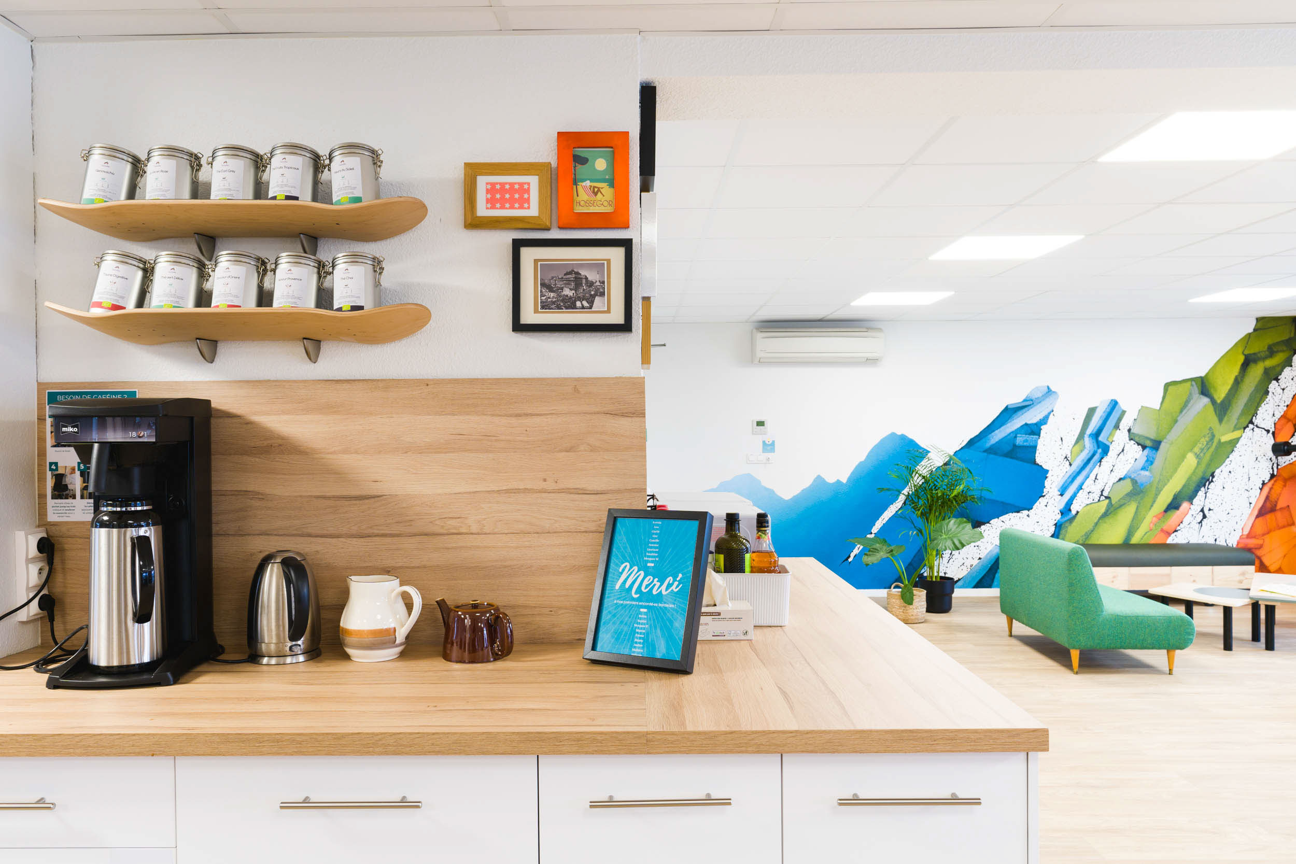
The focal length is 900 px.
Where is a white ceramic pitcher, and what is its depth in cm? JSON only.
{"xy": [377, 618], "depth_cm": 174.2}
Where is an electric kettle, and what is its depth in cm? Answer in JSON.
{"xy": [283, 610], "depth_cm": 174.8}
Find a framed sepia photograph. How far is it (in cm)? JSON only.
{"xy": [573, 285], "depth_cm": 186.0}
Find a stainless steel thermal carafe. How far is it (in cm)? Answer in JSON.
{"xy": [126, 587], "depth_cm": 162.2}
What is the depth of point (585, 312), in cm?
186.7
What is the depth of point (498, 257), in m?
1.872
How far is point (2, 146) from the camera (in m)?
1.805
